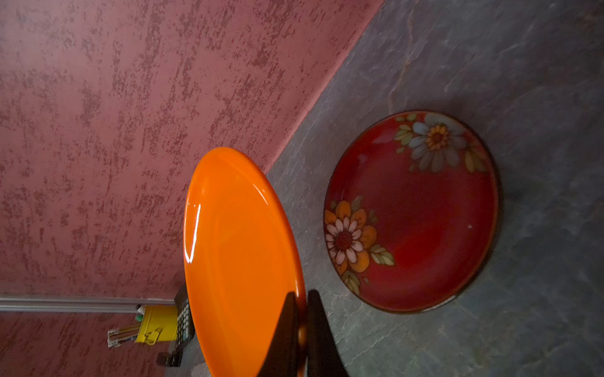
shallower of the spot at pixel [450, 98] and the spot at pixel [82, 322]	the spot at pixel [450, 98]
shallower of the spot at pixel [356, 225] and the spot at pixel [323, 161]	the spot at pixel [356, 225]
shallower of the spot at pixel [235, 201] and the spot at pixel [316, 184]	the spot at pixel [235, 201]
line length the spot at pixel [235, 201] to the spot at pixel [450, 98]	21 cm
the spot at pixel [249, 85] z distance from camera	38 cm
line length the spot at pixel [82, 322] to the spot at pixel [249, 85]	94 cm
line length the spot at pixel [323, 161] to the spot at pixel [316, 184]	3 cm
